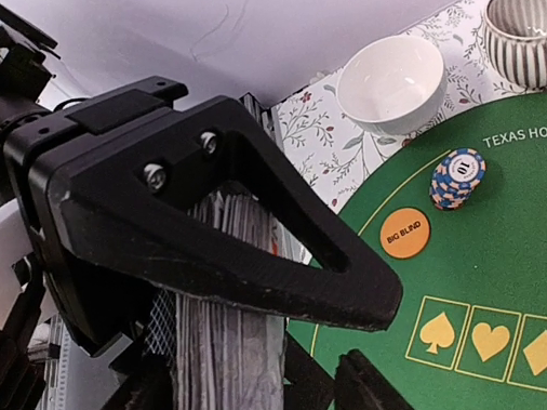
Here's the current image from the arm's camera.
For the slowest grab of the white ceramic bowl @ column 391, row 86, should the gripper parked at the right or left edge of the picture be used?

Left.

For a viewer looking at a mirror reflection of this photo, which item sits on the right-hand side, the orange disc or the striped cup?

The orange disc.

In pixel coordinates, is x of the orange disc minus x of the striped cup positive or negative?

Negative.

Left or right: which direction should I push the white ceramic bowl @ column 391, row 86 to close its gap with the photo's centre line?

Left.

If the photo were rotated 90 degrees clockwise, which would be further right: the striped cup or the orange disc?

The striped cup.

